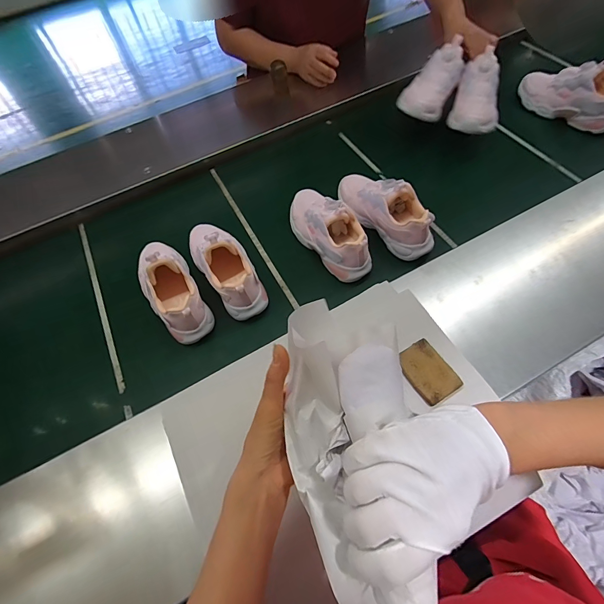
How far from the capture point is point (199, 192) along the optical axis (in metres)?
0.767

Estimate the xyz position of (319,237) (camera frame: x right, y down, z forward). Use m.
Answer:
(0.030, -0.113, 0.612)

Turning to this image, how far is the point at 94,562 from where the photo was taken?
1027mm

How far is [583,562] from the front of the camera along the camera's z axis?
60.3 centimetres

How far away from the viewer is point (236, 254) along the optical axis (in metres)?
0.583

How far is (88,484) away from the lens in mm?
1072

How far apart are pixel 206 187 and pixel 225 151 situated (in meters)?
0.161

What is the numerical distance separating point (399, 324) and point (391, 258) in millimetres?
211

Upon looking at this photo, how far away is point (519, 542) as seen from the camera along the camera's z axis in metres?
0.430

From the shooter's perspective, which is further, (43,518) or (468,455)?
(43,518)

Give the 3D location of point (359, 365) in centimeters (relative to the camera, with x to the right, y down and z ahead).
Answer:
(4.5, 5.0, 27.1)

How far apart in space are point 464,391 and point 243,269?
1.241 ft

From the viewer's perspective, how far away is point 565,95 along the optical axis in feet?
2.482

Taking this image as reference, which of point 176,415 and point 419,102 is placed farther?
point 419,102

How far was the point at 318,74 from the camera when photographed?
0.872m

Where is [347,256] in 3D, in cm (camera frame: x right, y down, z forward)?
(7.6, -7.6, 58.2)

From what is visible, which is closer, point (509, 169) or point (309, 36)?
point (509, 169)

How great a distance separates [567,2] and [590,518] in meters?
1.728

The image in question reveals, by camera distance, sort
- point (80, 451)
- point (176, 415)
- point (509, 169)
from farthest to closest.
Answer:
1. point (80, 451)
2. point (509, 169)
3. point (176, 415)

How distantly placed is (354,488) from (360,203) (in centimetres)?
53.5

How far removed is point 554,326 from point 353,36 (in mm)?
959

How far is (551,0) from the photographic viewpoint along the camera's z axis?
4.596 feet

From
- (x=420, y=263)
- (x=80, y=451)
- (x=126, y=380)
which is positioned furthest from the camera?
(x=80, y=451)
